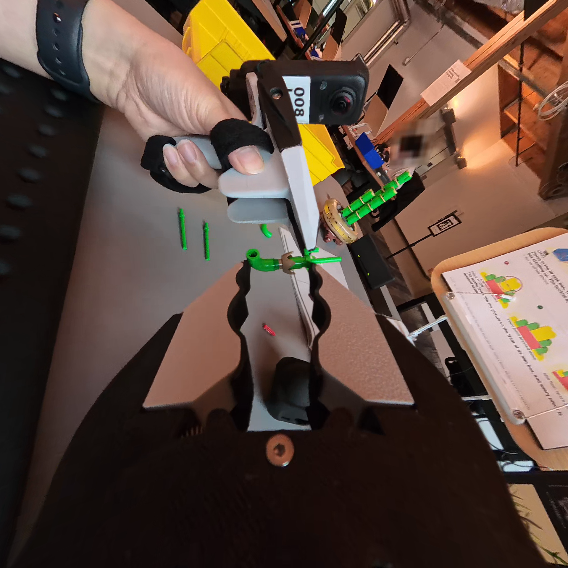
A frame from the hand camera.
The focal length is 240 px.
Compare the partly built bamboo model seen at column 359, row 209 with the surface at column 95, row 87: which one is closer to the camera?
The surface at column 95, row 87
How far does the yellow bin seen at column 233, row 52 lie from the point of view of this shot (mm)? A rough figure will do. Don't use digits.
Two hundred ninety-five millimetres
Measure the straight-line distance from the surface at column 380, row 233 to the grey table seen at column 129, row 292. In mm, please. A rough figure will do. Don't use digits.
Five thousand three hundred fifty millimetres
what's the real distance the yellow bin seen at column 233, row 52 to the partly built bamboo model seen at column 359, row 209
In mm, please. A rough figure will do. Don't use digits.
Three hundred nine millimetres
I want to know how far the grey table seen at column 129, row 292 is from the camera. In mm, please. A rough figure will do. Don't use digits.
One hundred seventy-one millimetres
